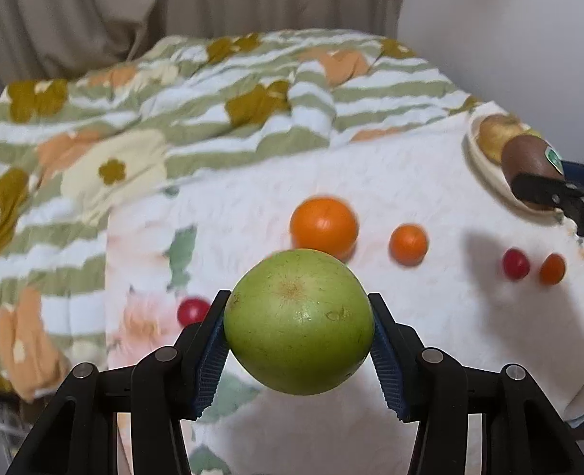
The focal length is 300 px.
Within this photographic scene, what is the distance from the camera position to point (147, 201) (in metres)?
0.307

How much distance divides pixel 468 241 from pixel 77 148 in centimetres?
82.6

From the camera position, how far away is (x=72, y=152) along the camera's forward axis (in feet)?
1.882

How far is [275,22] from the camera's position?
110.8 centimetres

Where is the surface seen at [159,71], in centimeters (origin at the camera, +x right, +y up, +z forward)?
(-45.0, 54.6, 80.4)

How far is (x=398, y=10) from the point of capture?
1.048 m

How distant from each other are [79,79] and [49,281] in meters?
0.914

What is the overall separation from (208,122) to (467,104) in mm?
723

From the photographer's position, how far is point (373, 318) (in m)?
0.097

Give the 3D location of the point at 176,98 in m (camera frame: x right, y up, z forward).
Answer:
(-0.317, 0.371, 0.697)

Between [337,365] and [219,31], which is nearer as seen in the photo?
[337,365]

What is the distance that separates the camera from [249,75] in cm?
77.9

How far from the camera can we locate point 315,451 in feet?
0.585

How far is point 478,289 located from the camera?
246 mm

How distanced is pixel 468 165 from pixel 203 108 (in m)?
0.613

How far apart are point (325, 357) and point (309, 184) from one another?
0.255 m

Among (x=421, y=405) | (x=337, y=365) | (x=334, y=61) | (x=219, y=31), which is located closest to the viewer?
(x=421, y=405)

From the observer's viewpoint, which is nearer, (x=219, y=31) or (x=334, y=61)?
(x=334, y=61)

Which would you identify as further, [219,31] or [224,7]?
[219,31]

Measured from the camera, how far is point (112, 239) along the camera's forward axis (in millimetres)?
277

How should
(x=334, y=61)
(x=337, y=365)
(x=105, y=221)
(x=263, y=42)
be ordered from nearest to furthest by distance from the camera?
(x=337, y=365)
(x=105, y=221)
(x=334, y=61)
(x=263, y=42)

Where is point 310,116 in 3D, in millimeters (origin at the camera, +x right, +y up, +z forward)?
(37, 250, 575)

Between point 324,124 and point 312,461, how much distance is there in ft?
1.925
